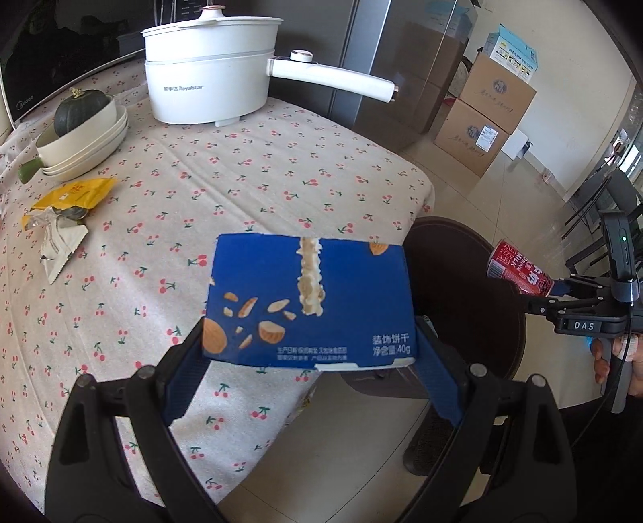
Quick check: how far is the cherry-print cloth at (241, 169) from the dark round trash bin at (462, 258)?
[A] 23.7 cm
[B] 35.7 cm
[B]
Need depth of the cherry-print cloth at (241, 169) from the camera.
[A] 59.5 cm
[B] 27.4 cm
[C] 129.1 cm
[B]
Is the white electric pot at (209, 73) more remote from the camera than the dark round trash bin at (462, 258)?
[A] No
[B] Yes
[A]
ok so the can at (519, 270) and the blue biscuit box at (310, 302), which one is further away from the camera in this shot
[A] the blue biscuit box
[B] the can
[B]
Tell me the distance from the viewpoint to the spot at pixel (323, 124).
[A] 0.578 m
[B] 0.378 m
[B]
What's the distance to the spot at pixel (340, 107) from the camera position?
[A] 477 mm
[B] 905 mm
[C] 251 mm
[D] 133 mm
[A]
